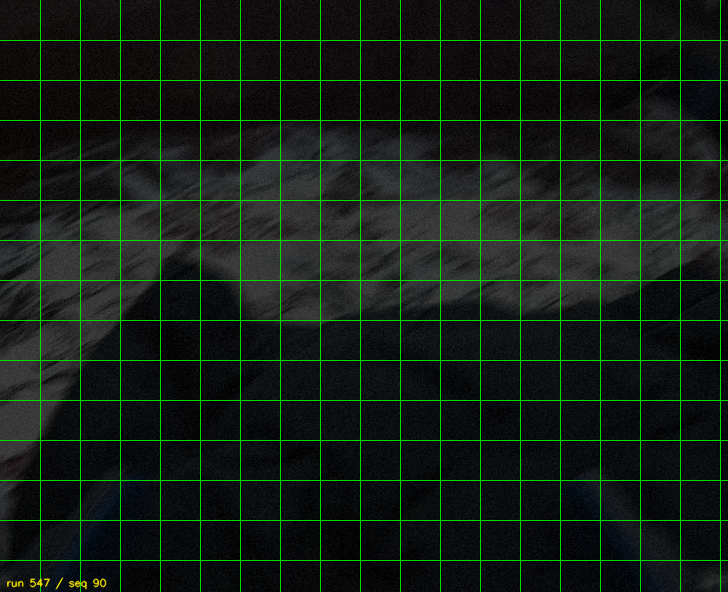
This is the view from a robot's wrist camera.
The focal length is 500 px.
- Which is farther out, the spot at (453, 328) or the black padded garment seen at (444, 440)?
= spot at (453, 328)
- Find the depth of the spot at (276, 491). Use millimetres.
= 186
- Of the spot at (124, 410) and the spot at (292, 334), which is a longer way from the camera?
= spot at (292, 334)
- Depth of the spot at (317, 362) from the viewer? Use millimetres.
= 264
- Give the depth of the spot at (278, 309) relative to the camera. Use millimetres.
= 480
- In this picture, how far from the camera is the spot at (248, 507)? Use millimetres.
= 179
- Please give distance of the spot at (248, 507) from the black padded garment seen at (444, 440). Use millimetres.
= 91
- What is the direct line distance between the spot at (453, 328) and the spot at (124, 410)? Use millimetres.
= 196
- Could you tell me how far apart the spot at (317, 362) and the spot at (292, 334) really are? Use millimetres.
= 72
